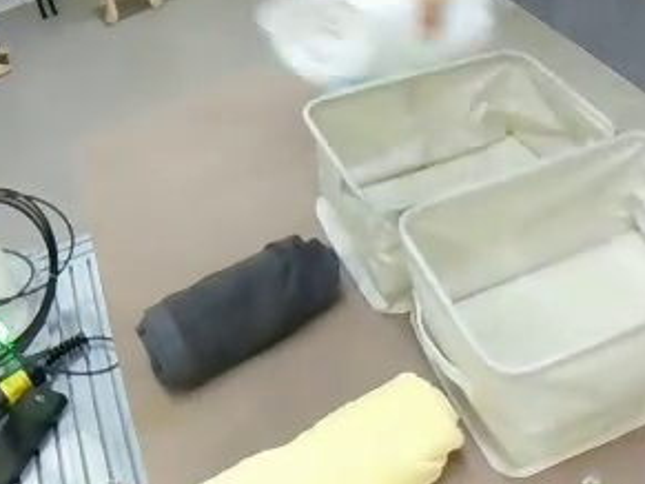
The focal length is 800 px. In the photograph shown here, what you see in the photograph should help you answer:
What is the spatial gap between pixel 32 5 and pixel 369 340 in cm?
405.8

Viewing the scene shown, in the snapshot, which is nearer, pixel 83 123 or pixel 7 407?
pixel 7 407

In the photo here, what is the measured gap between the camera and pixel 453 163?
96.3cm

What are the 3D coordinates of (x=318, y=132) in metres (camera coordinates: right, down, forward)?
(-0.005, -0.114, 0.832)

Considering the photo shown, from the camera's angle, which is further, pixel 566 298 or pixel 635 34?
pixel 635 34

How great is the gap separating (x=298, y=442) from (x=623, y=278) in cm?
37.9

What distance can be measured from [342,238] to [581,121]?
29.4cm

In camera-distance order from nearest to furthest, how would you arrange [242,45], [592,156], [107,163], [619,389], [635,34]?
1. [619,389]
2. [592,156]
3. [107,163]
4. [635,34]
5. [242,45]

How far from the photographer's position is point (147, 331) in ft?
2.477

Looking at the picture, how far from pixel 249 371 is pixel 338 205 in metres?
0.199

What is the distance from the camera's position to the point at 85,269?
1.171m

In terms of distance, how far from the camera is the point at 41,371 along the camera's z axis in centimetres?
102.0

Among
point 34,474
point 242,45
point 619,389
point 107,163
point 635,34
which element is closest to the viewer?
point 619,389

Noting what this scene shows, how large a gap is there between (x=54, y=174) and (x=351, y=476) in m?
2.442

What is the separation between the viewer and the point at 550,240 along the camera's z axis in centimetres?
79.3

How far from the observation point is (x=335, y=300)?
83.4 centimetres

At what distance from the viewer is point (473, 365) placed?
23.92 inches

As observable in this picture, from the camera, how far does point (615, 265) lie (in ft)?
2.607

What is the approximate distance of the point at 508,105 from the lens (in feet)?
3.110

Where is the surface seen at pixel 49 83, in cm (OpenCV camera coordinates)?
(-120.7, -70.2, 337.7)

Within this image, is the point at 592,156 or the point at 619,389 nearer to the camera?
the point at 619,389

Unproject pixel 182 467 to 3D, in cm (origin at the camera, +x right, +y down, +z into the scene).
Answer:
(-13.0, 20.6, 71.5)

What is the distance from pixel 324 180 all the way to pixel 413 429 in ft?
1.108
